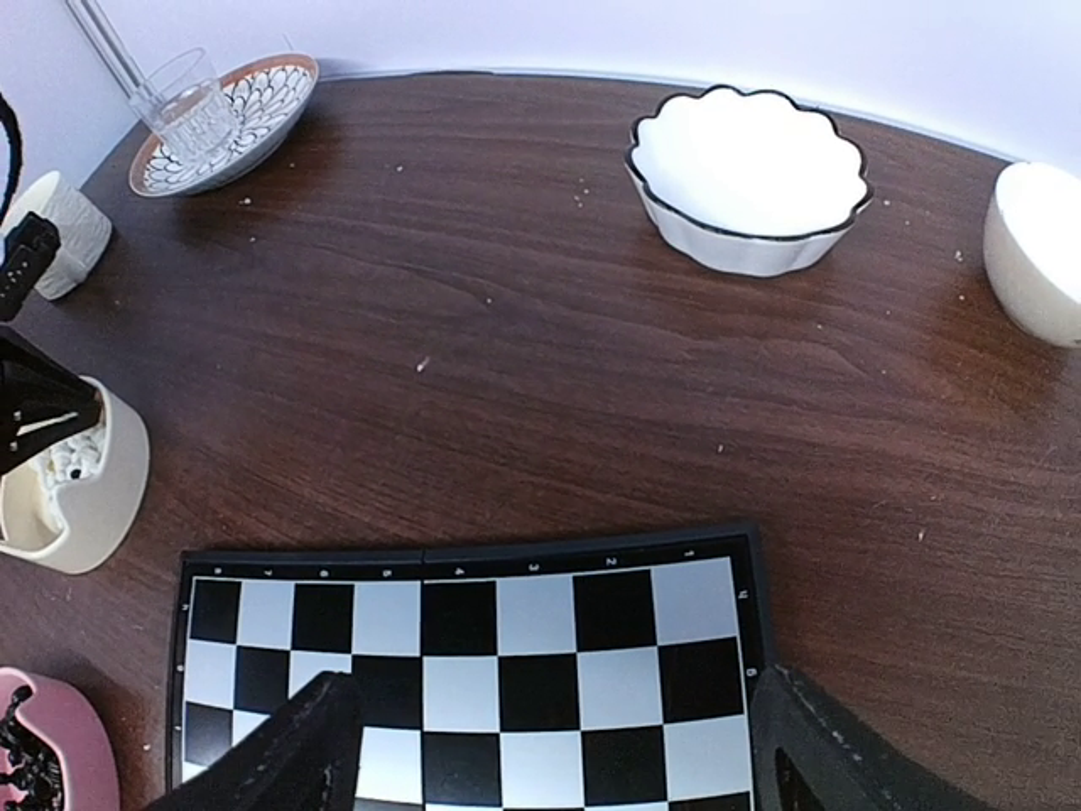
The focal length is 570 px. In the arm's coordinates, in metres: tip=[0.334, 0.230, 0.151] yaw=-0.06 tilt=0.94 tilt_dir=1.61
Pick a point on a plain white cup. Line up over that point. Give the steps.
Plain white cup: at (1034, 215)
Where the gripper would land: (605, 703)
Gap right in the image ≈ 0.285 m
Gap up in the image ≈ 0.222 m
Image right, in the arm's axes = (cos(yaw), sin(yaw)) = (cos(-0.06), sin(-0.06)) = (0.998, -0.060)
Image up, in the arm's axes = (-sin(yaw), cos(yaw)) = (0.060, 0.998)
Move = gap right · image right + gap up · image up = 0.285 · (0.998, -0.060) + 0.222 · (0.060, 0.998) = (0.298, 0.204) m
New position = tip + move = (0.334, 0.230) + (0.298, 0.204) = (0.632, 0.434) m
Distance to move = √(0.298² + 0.204²) = 0.361 m
Lined up to begin with (within 0.02 m)? 0.361 ≥ 0.02, so no
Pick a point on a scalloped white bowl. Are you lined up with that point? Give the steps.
Scalloped white bowl: at (752, 185)
Where the gripper would land: (605, 703)
Gap right in the image ≈ 0.108 m
Gap up in the image ≈ 0.277 m
Image right, in the arm's axes = (cos(yaw), sin(yaw)) = (cos(-0.06), sin(-0.06)) = (0.998, -0.060)
Image up, in the arm's axes = (-sin(yaw), cos(yaw)) = (0.060, 0.998)
Move = gap right · image right + gap up · image up = 0.108 · (0.998, -0.060) + 0.277 · (0.060, 0.998) = (0.124, 0.270) m
New position = tip + move = (0.334, 0.230) + (0.124, 0.270) = (0.458, 0.500) m
Distance to move = √(0.124² + 0.270²) = 0.297 m
Lined up (within 0.02 m)? 0.297 ≥ 0.02, so no
